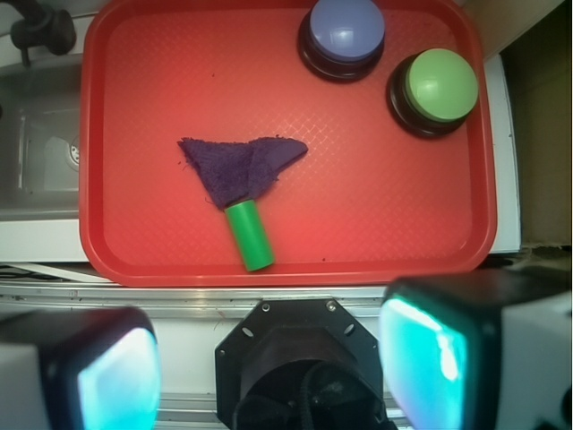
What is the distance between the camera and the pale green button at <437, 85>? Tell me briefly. Close to 26.5cm.
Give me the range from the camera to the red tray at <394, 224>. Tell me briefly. 29.0cm.
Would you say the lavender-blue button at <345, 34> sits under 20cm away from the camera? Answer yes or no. no
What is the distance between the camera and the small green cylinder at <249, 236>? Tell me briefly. Maybe 26.4cm.
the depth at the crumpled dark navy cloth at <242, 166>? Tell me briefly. 27.1cm, roughly.
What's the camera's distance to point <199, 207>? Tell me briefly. Around 28.7cm.
